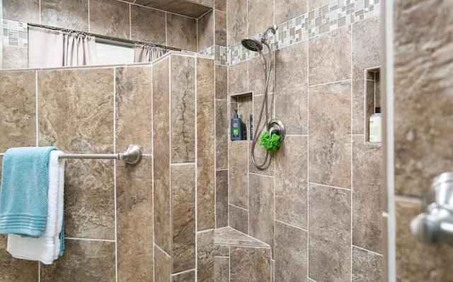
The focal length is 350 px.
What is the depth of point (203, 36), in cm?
335.5
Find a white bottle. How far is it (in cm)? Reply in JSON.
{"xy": [376, 126], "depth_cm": 193.2}
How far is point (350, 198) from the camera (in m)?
2.092
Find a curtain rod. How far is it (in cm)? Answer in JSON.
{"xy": [107, 37], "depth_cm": 303.1}
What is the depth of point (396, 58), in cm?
74.6
